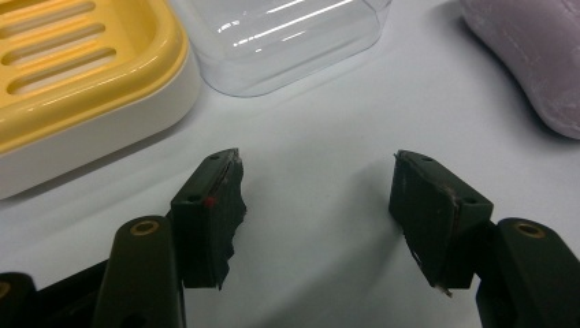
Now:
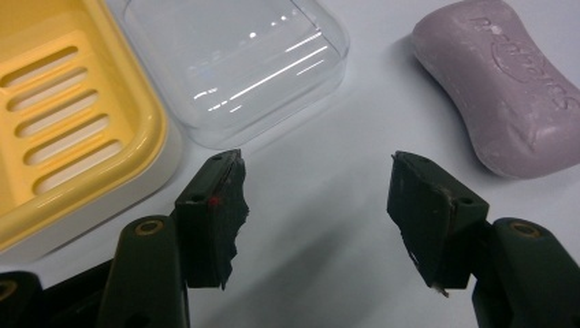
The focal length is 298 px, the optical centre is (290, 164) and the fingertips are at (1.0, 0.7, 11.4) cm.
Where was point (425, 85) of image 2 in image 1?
[470, 47]
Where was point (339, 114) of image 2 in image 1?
[377, 70]
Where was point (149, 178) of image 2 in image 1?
[159, 107]
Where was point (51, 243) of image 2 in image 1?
[27, 178]
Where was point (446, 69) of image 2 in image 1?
[503, 21]
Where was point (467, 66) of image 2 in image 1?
[530, 14]
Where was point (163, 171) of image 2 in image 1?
[176, 103]
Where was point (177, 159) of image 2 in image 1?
[193, 96]
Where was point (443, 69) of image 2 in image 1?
[499, 22]
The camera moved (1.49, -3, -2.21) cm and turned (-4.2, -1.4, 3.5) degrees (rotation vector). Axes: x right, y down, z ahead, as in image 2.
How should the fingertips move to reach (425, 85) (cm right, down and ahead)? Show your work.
In image 1: (470, 47)
Lens distortion: small
With the camera's turn undone = (470, 47) rotated by (4.2, 1.4, -3.5) degrees = (478, 7)
Shift in y = 7 - 85 = -78 px
Pixels from centre = 7 - 164 = -157 px
Depth = (focal length × move down - pixels from centre × move ahead) / shift = (298 × (-3) - (-157) × (-2.21)) / (-78) = (-894 - 346.97) / (-78) = -1240.97 / (-78) = 15.9 cm
Right of the camera = (x - centre x) × depth / focal length = (425 - 290) × 15.9 / 298 = 7.2 cm
Down from the camera = (y - centre y) × depth / focal length = (85 - 164) × 15.9 / 298 = -4.2 cm
From the fingertips = (right, down, depth) - fingertips = (7.2, -4.2, 15.9) - (1.0, 0.7, 11.4) = (6.2, -4.9, 4.5) cm
Between the fingers? no
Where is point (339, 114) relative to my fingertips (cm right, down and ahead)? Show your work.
In image 1: (377, 70)
Lens distortion: small
With the camera's turn undone = (377, 70) rotated by (4.2, 1.4, -3.5) degrees = (381, 39)
Shift in y = 39 - 114 = -75 px
Pixels from centre = 39 - 164 = -125 px
Depth = (focal length × move down - pixels from centre × move ahead) / shift = (298 × (-3) - (-125) × (-2.21)) / (-75) = (-894 - 276.25) / (-75) = -1170.25 / (-75) = 15.6 cm
Right of the camera = (x - centre x) × depth / focal length = (339 - 290) × 15.6 / 298 = 2.6 cm
Down from the camera = (y - centre y) × depth / focal length = (114 - 164) × 15.6 / 298 = -2.6 cm
From the fingertips = (right, down, depth) - fingertips = (2.6, -2.6, 15.6) - (1.0, 0.7, 11.4) = (1.6, -3.3, 4.2) cm
Between the fingers? no
